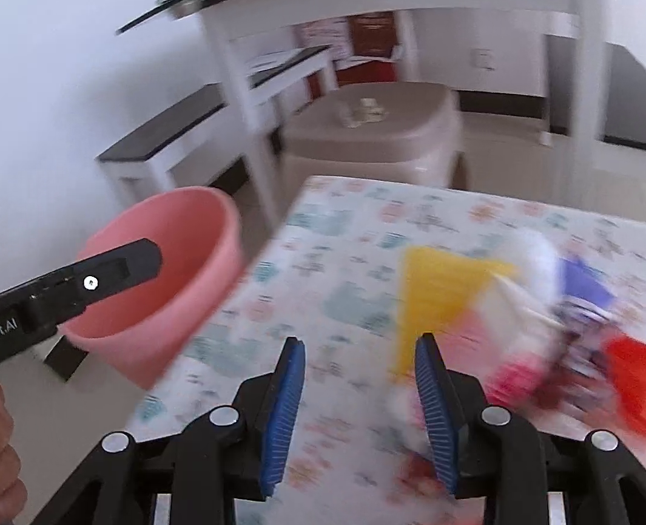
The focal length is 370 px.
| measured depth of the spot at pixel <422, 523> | 0.159 m |
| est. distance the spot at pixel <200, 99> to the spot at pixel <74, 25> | 0.493 m |
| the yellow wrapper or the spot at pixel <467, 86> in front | the yellow wrapper |
